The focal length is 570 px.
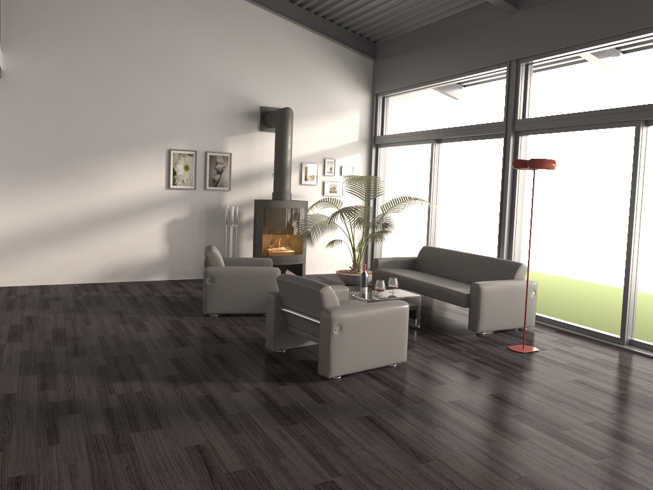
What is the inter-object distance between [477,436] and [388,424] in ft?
1.76

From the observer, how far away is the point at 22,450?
3.02 metres

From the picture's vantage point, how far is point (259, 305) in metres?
6.25

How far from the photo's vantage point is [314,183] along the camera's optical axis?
366 inches

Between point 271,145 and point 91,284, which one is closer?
point 91,284

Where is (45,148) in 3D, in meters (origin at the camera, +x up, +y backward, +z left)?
(0.98, -7.50, 3.73)

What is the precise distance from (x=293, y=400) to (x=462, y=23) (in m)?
5.78

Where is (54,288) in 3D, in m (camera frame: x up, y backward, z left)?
(-0.86, -7.39, 3.56)

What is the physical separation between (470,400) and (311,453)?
1.40 meters

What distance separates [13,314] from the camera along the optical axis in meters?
5.95

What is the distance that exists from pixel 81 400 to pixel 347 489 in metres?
1.97

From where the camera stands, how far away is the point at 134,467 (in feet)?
9.43

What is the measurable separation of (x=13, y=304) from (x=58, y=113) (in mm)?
2647

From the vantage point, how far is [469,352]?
5.18 meters

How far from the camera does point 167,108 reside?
816cm

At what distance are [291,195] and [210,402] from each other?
563 centimetres

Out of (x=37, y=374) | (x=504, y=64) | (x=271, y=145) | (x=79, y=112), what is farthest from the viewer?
(x=271, y=145)

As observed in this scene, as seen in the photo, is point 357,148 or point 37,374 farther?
point 357,148

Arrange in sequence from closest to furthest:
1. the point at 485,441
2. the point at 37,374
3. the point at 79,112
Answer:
the point at 485,441 → the point at 37,374 → the point at 79,112

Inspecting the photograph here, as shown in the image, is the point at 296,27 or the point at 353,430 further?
the point at 296,27

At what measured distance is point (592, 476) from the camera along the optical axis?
297 centimetres

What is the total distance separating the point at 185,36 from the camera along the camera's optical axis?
8207 mm

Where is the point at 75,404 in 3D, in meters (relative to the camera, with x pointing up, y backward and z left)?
(-1.17, -3.64, 1.62)
